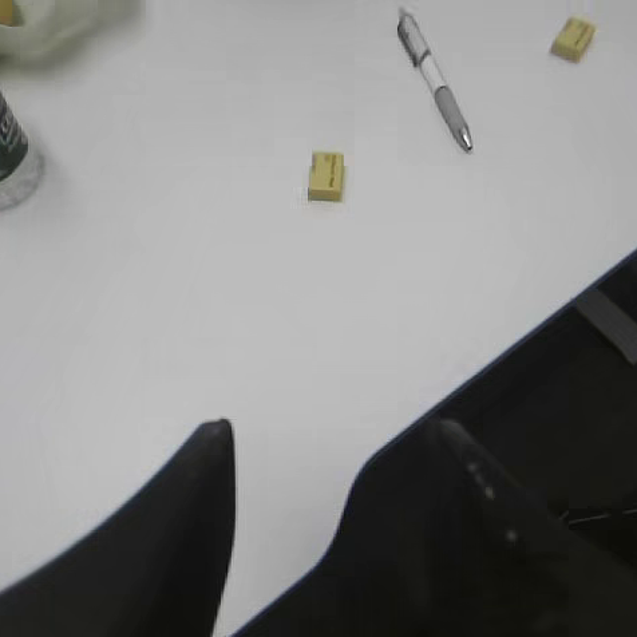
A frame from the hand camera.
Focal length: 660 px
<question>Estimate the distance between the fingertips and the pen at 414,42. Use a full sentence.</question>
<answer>Right now, the pen at 414,42 is 17 inches from the gripper tips.</answer>
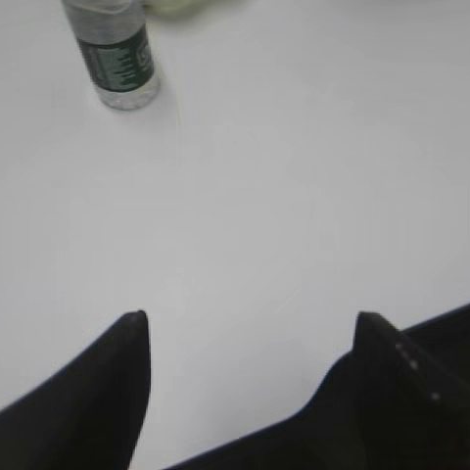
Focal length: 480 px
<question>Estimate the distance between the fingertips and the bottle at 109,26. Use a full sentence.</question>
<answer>Right now, the bottle at 109,26 is 13 inches from the gripper tips.</answer>
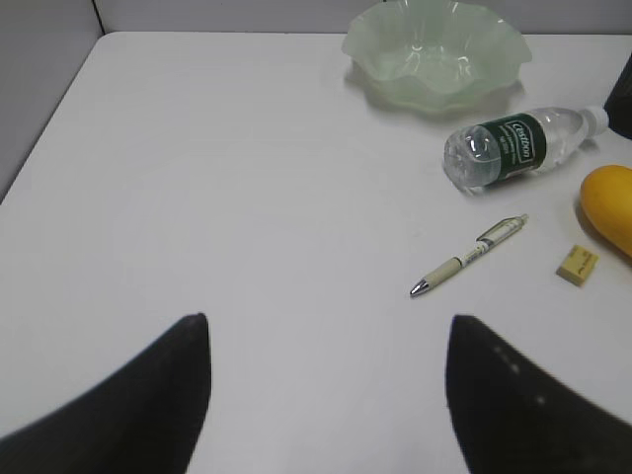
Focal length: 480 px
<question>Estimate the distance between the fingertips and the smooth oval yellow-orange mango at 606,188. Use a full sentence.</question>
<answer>Right now, the smooth oval yellow-orange mango at 606,188 is 16 inches from the gripper tips.</answer>
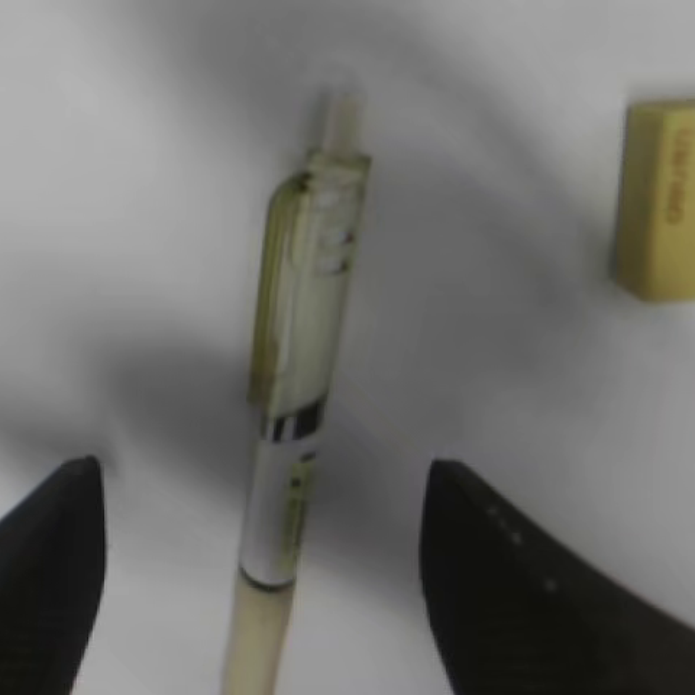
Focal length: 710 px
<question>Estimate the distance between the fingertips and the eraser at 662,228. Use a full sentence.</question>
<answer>Right now, the eraser at 662,228 is 3 inches from the gripper tips.</answer>
